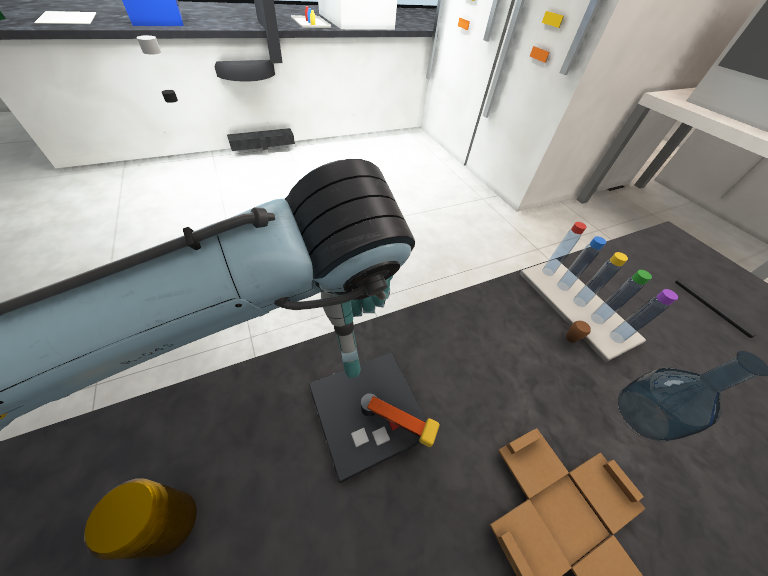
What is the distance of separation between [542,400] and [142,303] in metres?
0.60

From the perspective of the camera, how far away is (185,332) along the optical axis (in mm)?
195

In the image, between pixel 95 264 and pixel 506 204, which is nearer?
pixel 95 264

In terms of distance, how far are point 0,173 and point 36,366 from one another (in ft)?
10.51

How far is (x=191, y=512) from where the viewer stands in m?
0.40

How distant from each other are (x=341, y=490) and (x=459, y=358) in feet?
0.99

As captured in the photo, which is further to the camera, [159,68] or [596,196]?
[596,196]

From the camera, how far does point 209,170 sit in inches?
91.35

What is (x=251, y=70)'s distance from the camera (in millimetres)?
2114

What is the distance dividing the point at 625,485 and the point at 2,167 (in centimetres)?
363.6

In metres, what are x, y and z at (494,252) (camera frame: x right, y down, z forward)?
(0.708, -0.227, 1.966)

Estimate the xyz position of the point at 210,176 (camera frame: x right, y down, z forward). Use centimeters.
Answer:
(-128.3, -82.5, 227.0)

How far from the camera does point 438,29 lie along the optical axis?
2.51 meters

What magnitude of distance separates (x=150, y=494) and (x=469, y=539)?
15.65 inches

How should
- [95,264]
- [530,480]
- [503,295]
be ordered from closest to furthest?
1. [530,480]
2. [503,295]
3. [95,264]

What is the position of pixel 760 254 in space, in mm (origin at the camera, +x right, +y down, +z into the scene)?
(2673, -238, 2178)

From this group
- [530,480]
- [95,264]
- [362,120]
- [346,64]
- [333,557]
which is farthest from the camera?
[362,120]

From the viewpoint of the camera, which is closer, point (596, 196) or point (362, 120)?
point (596, 196)

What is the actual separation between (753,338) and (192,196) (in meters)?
2.66

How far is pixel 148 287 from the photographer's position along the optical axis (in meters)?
0.18

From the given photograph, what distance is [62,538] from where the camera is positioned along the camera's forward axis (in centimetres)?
38.6

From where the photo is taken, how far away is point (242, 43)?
2.09m

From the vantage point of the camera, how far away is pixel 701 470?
1.634ft
